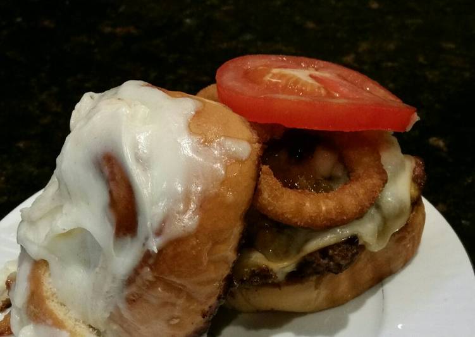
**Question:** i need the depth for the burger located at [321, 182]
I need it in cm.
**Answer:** 31 centimeters.

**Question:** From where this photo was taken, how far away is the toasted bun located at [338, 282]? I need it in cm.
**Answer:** 31 centimeters.

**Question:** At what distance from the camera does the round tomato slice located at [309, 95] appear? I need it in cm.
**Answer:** 29 centimeters.

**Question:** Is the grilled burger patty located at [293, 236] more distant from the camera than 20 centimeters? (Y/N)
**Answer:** Y.

